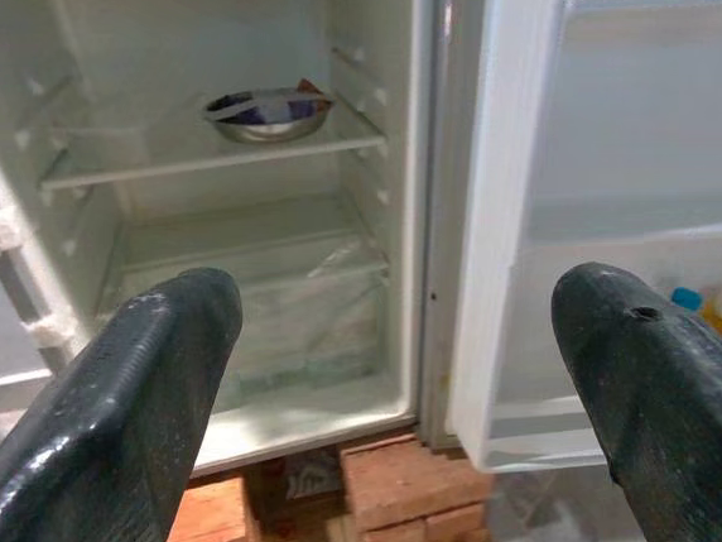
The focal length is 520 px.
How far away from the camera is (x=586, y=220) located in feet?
1.53

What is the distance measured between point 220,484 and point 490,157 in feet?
1.95

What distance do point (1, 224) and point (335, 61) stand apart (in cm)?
47.4

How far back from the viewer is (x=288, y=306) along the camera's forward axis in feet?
2.34

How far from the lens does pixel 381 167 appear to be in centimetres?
64.0

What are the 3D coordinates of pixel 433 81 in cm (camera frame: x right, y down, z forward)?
(6.8, -17.7, 47.5)

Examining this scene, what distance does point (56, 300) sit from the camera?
53.5 centimetres

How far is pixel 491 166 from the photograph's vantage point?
446 millimetres

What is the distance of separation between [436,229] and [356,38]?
275 millimetres

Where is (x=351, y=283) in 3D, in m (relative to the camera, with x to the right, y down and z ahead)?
(-0.013, 0.017, 0.715)

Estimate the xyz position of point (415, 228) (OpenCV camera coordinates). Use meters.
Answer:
(0.062, -0.049, 0.581)

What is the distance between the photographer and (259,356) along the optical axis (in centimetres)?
74.9

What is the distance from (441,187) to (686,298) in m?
0.31

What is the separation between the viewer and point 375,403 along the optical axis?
0.79m

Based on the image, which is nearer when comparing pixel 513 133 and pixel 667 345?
pixel 667 345

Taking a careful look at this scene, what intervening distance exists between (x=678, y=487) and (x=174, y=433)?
0.07m

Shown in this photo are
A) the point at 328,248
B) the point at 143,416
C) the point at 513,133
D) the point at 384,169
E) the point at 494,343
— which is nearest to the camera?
the point at 143,416

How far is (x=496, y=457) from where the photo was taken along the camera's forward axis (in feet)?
2.06

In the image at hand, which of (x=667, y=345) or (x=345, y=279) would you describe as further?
(x=345, y=279)

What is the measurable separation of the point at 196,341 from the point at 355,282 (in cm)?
63.7

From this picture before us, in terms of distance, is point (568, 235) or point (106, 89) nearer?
point (568, 235)

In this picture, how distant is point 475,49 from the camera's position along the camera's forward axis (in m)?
0.43

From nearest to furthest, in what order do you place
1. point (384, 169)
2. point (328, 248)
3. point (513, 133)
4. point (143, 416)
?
point (143, 416), point (513, 133), point (384, 169), point (328, 248)
